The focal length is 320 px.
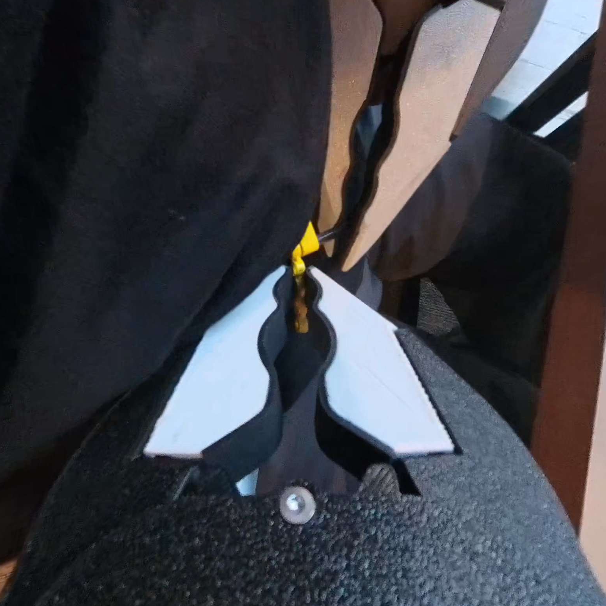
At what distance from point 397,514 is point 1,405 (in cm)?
7.5

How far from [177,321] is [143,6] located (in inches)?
2.47

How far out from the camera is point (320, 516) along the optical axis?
0.051 metres

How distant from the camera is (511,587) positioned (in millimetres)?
43

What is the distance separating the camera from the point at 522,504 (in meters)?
0.056

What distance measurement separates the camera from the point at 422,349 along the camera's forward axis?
0.298ft

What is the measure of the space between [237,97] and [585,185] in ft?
0.681

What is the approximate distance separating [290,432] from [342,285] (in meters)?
0.107

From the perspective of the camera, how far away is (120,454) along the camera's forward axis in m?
0.062

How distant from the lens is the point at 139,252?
0.069 m

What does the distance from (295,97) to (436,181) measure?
22.9 cm

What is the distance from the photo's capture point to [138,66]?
59mm

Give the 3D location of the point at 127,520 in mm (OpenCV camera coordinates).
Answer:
(-30, 36, 53)

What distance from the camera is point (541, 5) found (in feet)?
0.346

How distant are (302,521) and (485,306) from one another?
1.187ft

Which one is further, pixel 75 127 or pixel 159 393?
pixel 159 393

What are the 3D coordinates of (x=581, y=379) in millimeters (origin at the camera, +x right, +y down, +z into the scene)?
(134, 37, 154)

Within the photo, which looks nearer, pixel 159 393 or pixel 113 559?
pixel 113 559

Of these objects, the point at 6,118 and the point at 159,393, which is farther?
the point at 159,393

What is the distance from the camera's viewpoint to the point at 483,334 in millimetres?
353

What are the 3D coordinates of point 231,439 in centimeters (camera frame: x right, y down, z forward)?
(-1.5, 2.9, 6.6)
